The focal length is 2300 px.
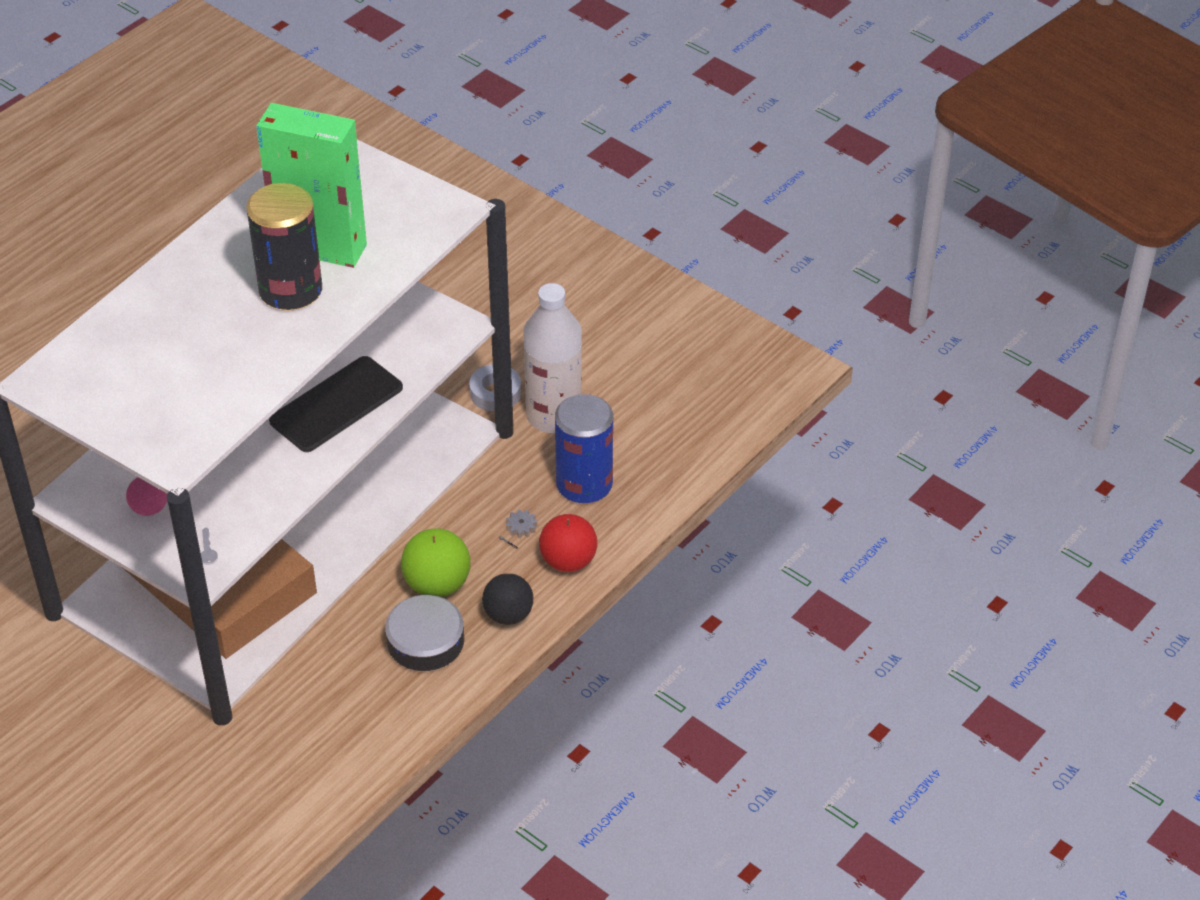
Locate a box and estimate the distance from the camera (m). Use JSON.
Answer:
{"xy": [320, 171], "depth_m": 2.316}

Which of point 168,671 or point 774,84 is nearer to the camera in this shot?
point 168,671

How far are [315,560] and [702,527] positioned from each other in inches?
41.03

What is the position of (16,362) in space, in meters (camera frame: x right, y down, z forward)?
(-0.714, -0.107, 2.813)

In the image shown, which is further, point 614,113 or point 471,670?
point 614,113

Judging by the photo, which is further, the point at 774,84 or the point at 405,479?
the point at 774,84

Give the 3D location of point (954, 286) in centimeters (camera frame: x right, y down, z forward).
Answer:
(59.8, -27.6, 388.2)

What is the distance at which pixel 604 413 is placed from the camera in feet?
8.497

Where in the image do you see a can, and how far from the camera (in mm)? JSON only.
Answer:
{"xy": [584, 448], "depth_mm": 2585}

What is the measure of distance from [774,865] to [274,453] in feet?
3.402

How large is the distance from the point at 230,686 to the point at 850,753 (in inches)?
42.69

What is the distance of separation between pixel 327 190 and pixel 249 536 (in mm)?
368

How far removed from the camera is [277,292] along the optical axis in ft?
7.671

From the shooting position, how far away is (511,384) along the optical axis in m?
2.672

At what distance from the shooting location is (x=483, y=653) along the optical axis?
8.247 ft

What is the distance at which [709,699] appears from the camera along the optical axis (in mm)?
3301

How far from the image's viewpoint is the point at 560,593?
2.571 m

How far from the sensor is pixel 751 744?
324.8 centimetres

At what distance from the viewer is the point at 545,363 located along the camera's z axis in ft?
8.693
